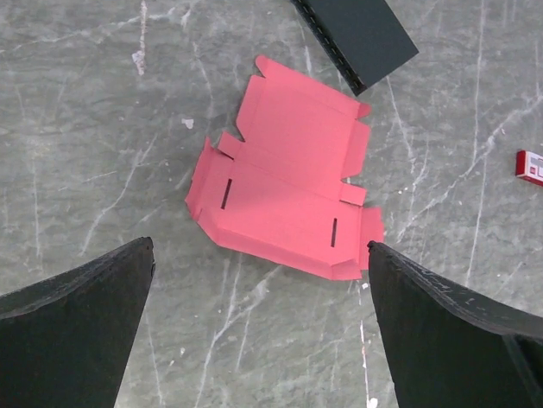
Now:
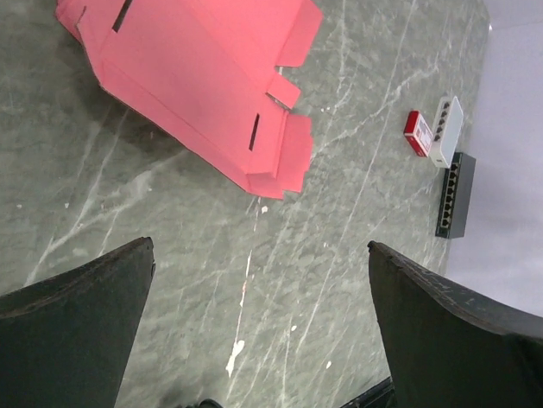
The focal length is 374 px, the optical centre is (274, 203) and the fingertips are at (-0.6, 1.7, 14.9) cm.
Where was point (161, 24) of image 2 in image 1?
[249, 192]
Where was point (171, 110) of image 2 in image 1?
[265, 240]
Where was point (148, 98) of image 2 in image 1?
[248, 240]
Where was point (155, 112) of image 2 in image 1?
[253, 247]
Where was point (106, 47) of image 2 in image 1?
[219, 221]
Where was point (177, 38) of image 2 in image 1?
[262, 194]
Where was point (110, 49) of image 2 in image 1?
[222, 221]
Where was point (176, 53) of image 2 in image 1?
[262, 204]
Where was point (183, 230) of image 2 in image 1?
[298, 314]
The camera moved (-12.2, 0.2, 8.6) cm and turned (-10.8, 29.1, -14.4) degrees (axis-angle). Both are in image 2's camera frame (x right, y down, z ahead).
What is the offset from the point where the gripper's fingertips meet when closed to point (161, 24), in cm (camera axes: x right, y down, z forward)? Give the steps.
Same point in image 1: (249, 192)
Lens distortion: small
Corrected for the turn = (249, 192) rotated by (10.8, -29.1, 14.4) degrees = (45, 75)
Shift in x = 45 − 161 = -116 px
Pixels from centre = 45 − 274 = -229 px
Depth = (focal length × move right − pixels from centre × move ahead) ÷ shift = (374 × (-12.2) − (-229) × 8.6) ÷ (-116) = (-4562.8 − (-1969.4)) ÷ (-116) = -2593.4 ÷ (-116) = 22.4 cm
Right of the camera = (x − centre x) × depth ÷ focal length = (161 − 274) × 22.4 ÷ 374 = -6.8 cm
Down from the camera = (y − centre y) × depth ÷ focal length = (24 − 203) × 22.4 ÷ 374 = -10.7 cm
From the fingertips = (right, down, depth) − fingertips = (-6.8, -10.7, 22.4) − (-0.6, 1.7, 14.9) = (-6.2, -12.4, 7.5) cm
Between the fingers? no
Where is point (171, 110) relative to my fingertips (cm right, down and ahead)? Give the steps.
Same point in image 1: (265, 240)
Lens distortion: small
Corrected for the turn = (265, 240) rotated by (10.8, -29.1, 14.4) degrees = (54, 138)
Shift in x = 54 − 171 = -117 px
Pixels from centre = 54 − 274 = -220 px
Depth = (focal length × move right − pixels from centre × move ahead) ÷ shift = (374 × (-12.2) − (-220) × 8.6) ÷ (-117) = (-4562.8 − (-1892)) ÷ (-117) = -2670.8 ÷ (-117) = 22.8 cm
Right of the camera = (x − centre x) × depth ÷ focal length = (171 − 274) × 22.8 ÷ 374 = -6.3 cm
Down from the camera = (y − centre y) × depth ÷ focal length = (110 − 203) × 22.8 ÷ 374 = -5.7 cm
From the fingertips = (right, down, depth) − fingertips = (-6.3, -5.7, 22.8) − (-0.6, 1.7, 14.9) = (-5.7, -7.4, 7.9) cm
Between the fingers? no
